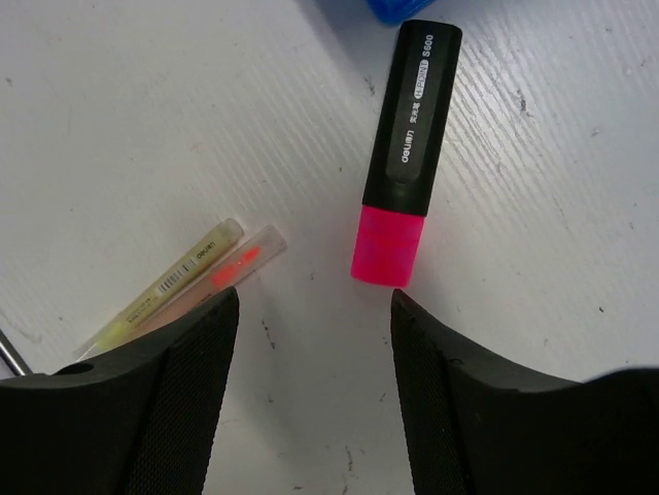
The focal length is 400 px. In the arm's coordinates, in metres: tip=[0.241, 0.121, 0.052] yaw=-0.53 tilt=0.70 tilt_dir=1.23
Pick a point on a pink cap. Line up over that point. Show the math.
Pink cap: at (388, 248)
Going straight down, the gripper lands at: (330, 271)
Offset right in the picture ≈ 0.027 m
Offset up in the picture ≈ 0.016 m
Picture right, in the arm's axes = (cos(yaw), sin(yaw)) = (cos(-0.53), sin(-0.53)) = (0.863, -0.506)
Picture up, in the arm's axes = (-sin(yaw), cos(yaw)) = (0.506, 0.863)
Move = offset right × picture right + offset up × picture up = 0.027 × (0.863, -0.506) + 0.016 × (0.506, 0.863) = (0.031, 0.000) m
New position = tip + move = (0.241, 0.121) + (0.031, 0.000) = (0.272, 0.121) m
Distance to move = √(0.031² + 0.000²) = 0.031 m
Lined up to begin with (within 0.02 m)? 0.031 ≥ 0.02, so no
